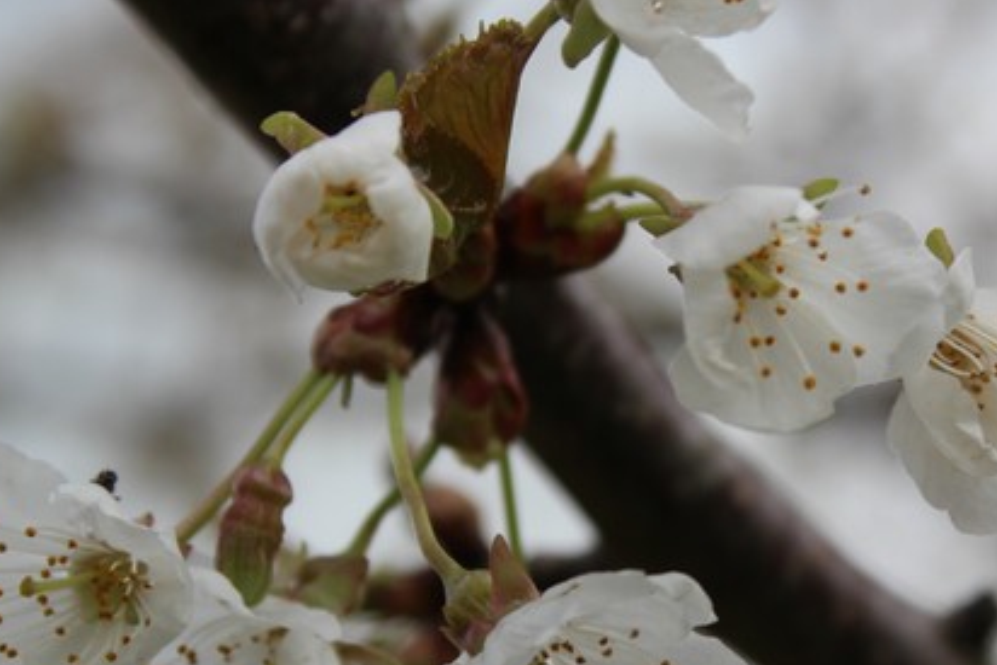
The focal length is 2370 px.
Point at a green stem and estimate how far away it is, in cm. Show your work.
Location: (415, 492)
Edge pixels: (390, 373), (446, 586)
Size in pixels = √((446 − 390)² + (586 − 373)²) = 220 px
Actual size ≈ 1.7 cm
Distance from the camera = focal length × actual size ÷ size in pixels = 2370 × 1.7 ÷ 220 = 18.3 cm
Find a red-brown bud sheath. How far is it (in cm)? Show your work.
Location: (477, 392)
Edge pixels: (477, 310), (480, 465)
Size in pixels = √((480 − 477)² + (465 − 310)²) = 155 px
Actual size ≈ 1.3 cm
Distance from the camera = focal length × actual size ÷ size in pixels = 2370 × 1.3 ÷ 155 = 19.9 cm
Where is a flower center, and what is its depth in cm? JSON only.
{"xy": [993, 361], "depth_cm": 19.0}
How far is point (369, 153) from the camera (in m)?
0.17
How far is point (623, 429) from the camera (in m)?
0.22
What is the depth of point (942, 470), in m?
0.19
